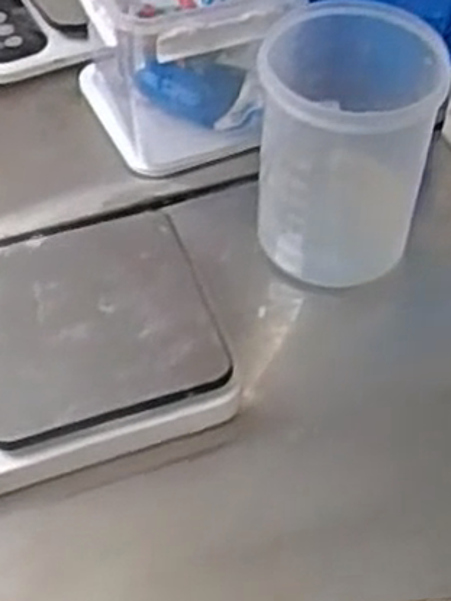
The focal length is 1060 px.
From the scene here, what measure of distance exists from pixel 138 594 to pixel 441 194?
32.1cm

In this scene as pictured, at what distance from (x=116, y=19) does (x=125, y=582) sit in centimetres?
28.8

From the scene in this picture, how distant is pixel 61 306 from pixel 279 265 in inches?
5.05

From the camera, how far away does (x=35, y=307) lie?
1.829 ft

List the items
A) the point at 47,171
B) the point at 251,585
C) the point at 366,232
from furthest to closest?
the point at 47,171
the point at 366,232
the point at 251,585

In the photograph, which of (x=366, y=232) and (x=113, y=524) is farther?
(x=366, y=232)

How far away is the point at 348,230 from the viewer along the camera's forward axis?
1.926 ft

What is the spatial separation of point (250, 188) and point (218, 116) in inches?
1.98

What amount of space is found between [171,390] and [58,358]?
0.059 metres

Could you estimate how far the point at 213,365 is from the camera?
53.4 cm

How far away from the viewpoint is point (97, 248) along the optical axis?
1.917ft

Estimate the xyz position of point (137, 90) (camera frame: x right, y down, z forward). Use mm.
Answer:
(-56, -133, 666)

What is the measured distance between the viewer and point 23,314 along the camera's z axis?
1.815 feet

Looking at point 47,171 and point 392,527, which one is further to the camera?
point 47,171

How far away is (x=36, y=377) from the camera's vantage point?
53.0 cm

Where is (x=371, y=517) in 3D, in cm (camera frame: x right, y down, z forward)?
(7.3, 10.7, 53.5)

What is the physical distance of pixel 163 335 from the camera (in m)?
0.545

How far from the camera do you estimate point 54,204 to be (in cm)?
63.9

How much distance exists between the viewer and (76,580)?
0.502 m

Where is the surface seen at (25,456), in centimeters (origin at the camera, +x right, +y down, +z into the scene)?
(-9.4, 7.3, 51.7)

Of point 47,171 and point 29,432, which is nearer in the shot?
point 29,432

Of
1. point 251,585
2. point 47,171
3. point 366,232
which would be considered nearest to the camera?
point 251,585

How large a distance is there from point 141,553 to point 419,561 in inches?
5.27
